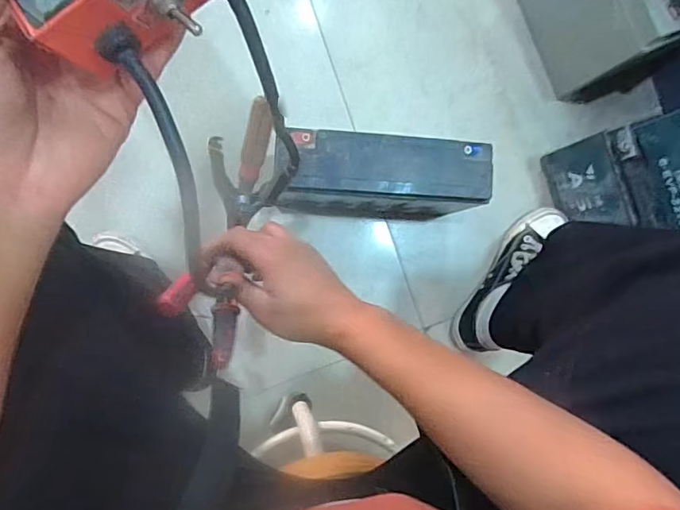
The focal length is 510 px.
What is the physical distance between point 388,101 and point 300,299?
0.472 metres

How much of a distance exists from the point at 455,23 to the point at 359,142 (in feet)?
1.082

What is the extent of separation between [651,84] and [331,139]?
562 mm

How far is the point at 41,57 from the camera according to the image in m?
0.260

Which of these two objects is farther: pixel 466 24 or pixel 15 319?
pixel 466 24

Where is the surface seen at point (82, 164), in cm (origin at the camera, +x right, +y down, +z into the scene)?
(-13.7, -4.8, 26.8)

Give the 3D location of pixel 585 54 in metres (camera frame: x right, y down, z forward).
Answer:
(0.348, -0.284, 0.716)

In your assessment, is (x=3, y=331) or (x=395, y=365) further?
(x=395, y=365)

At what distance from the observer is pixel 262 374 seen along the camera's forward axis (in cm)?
74.8

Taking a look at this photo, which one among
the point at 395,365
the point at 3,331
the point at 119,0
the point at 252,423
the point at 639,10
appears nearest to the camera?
the point at 119,0

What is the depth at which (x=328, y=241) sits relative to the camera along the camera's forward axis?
0.761 m

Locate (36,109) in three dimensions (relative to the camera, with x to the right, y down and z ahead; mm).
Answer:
(-154, -74, 256)

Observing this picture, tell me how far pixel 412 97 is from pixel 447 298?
0.314 m

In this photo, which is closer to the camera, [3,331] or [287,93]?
[3,331]

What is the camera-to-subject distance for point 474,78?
78.6cm

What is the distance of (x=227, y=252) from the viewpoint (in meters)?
0.413

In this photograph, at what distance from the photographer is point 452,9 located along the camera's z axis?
774 mm

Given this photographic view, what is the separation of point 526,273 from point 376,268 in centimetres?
22.1

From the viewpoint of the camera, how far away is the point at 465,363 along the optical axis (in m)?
0.355

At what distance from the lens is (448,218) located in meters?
0.787

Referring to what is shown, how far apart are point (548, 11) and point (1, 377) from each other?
789 mm

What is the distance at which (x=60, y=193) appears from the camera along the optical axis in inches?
10.31

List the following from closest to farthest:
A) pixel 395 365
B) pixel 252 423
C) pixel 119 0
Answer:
pixel 119 0, pixel 395 365, pixel 252 423
